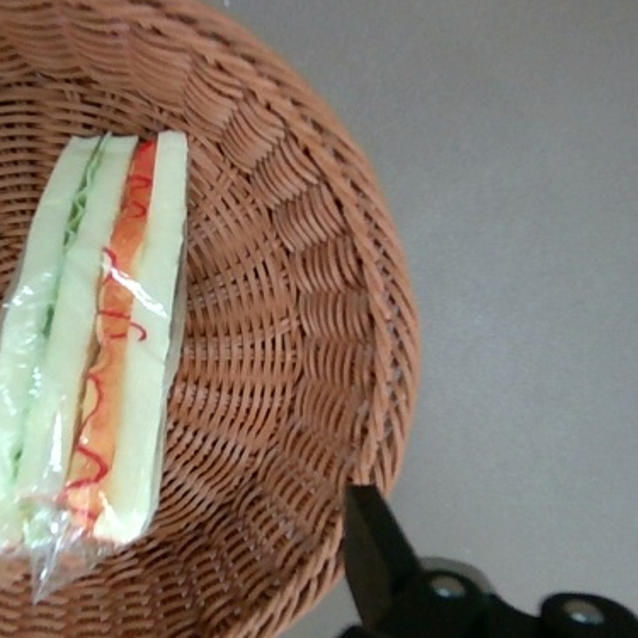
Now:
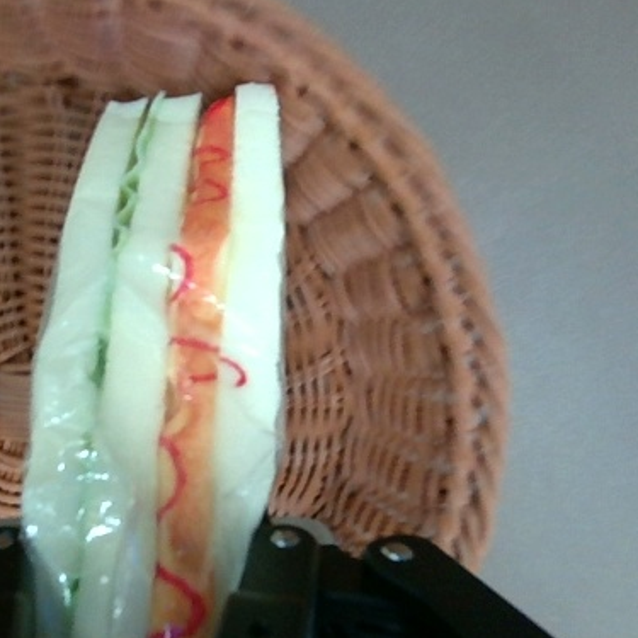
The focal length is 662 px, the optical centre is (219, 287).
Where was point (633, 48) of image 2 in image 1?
[559, 77]
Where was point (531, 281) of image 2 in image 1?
[461, 268]
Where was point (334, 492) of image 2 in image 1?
[285, 431]
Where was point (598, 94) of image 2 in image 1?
[527, 114]
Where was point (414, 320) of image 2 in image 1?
[351, 293]
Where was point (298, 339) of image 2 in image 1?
[261, 303]
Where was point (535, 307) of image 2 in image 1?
[463, 289]
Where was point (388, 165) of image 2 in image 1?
[332, 169]
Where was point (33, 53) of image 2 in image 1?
[56, 59]
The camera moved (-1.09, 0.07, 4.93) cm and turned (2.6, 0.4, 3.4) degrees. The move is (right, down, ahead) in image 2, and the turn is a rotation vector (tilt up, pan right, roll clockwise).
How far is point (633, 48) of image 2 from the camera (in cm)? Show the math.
In image 1: (559, 77)
Lens distortion: small
With the camera's turn undone = (559, 77) rotated by (-2.6, -0.4, -3.4) degrees = (537, 91)
Parallax in x = 537 − 633 = -96 px
Pixels from centre = 537 − 219 = 318 px
Depth = (focal length × move right − pixels from centre × move ahead) ÷ parallax = (662 × (-1.09) − 318 × 4.93) ÷ (-96) = (-721.58 − 1567.74) ÷ (-96) = -2289.32 ÷ (-96) = 23.8 cm
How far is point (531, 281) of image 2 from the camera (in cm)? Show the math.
In image 1: (461, 268)
Lens distortion: small
With the camera's turn undone = (461, 268) rotated by (-2.6, -0.4, -3.4) degrees = (455, 284)
Parallax in x = 455 − 531 = -76 px
Pixels from centre = 455 − 219 = 236 px
Depth = (focal length × move right − pixels from centre × move ahead) ÷ parallax = (662 × (-1.09) − 236 × 4.93) ÷ (-76) = (-721.58 − 1163.48) ÷ (-76) = -1885.06 ÷ (-76) = 24.8 cm
